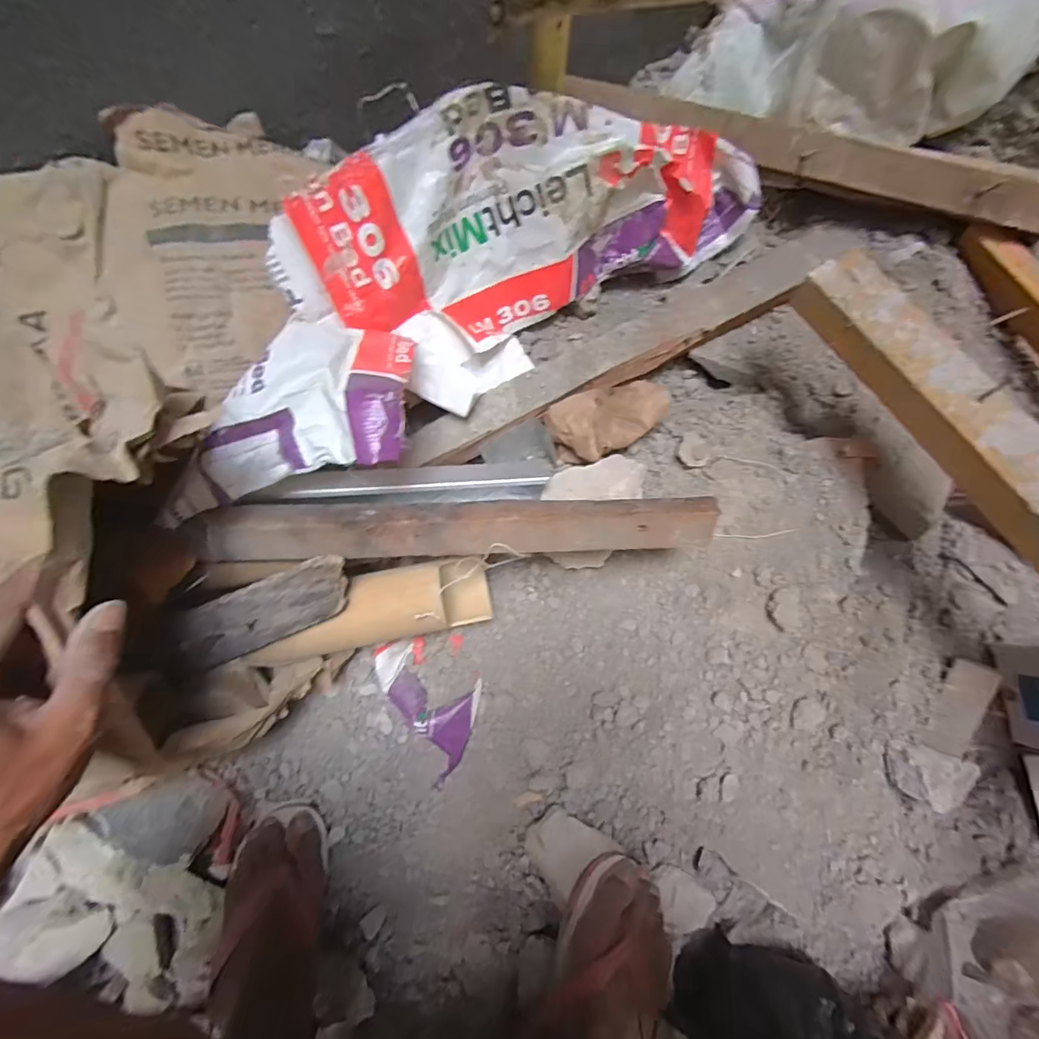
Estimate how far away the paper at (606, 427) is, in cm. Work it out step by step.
Edges: (551, 441), (668, 390)
Real size ≈ 14.2 cm
Apparent size = √((668 − 551)² + (441 − 390)²) = 128 px
Focal length ≈ 470 px
Distance from the camera = focal length × real size ÷ apparent size = 470 × 14.2 ÷ 128 = 52.1 cm
